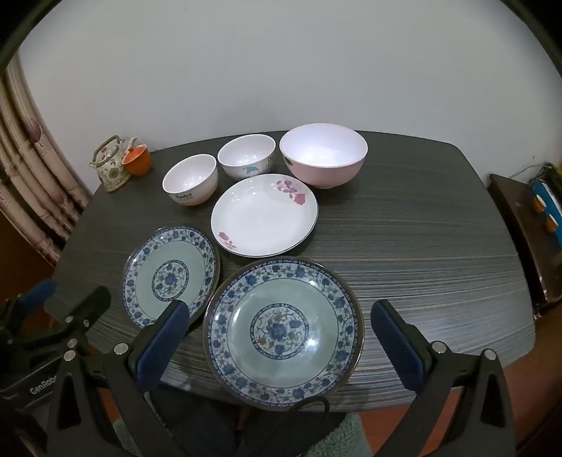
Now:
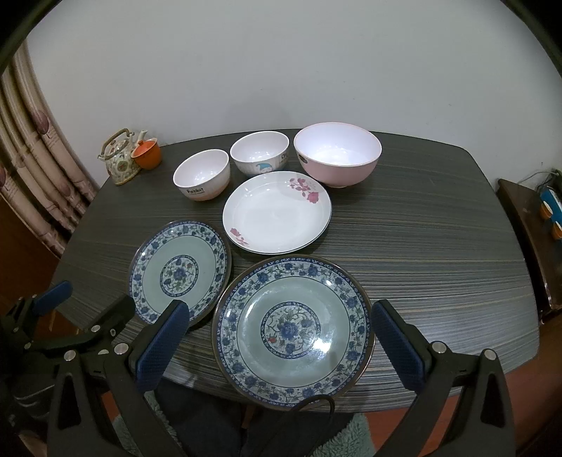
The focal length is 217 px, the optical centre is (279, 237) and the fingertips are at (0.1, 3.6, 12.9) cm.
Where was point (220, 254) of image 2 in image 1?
[209, 258]
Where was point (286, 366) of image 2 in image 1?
[276, 367]
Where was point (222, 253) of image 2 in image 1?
[211, 257]
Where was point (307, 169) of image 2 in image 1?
[294, 172]
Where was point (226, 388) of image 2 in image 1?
[218, 390]
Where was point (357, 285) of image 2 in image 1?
[344, 286]
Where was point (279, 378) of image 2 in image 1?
[270, 379]
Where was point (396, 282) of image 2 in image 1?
[385, 281]
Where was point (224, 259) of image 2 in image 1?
[213, 263]
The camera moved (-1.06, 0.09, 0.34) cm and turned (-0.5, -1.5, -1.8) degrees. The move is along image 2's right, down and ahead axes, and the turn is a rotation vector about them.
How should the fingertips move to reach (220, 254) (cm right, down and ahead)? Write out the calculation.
Match in image 1: (209, 258)
Lens distortion: small
Corrected for the turn = (209, 258) rotated by (0.5, 1.5, 1.8) degrees = (215, 254)
Shift in x = 215 − 220 = -5 px, too small to triangulate
Depth by eye ≈ 30.9 cm
Right of the camera ≈ -8.7 cm
Down from the camera ≈ 2.5 cm
Offset = (right, down, depth) − fingertips = (-8.7, 2.5, 30.9) − (0.1, 3.6, 12.9) = (-8.8, -1.1, 18.0) cm
Between the fingers? no
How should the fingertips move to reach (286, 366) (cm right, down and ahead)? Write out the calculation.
Match in image 1: (276, 367)
Lens distortion: too large to triangulate
Depth by eye ≈ 21.8 cm
Right of the camera ≈ 0.8 cm
Down from the camera ≈ 14.9 cm
Offset = (right, down, depth) − fingertips = (0.8, 14.9, 21.8) − (0.1, 3.6, 12.9) = (0.7, 11.3, 8.9) cm
Between the fingers? no
